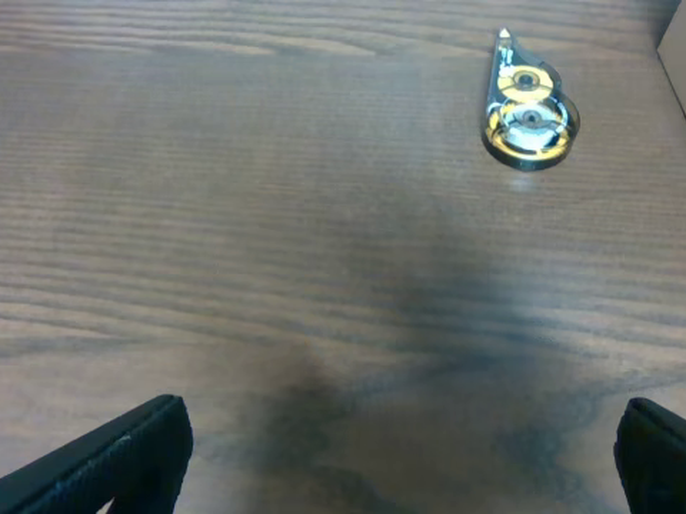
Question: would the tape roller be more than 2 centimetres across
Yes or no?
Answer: yes

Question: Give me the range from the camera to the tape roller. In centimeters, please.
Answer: Close to 22.8 centimetres.

